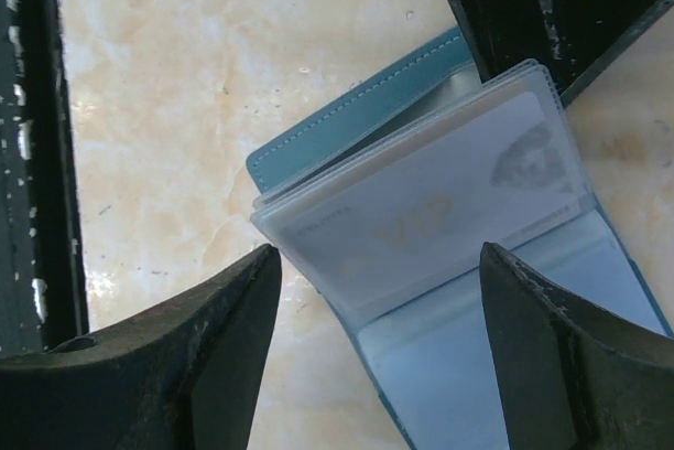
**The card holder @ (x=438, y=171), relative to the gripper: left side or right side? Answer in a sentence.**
I'd say right.

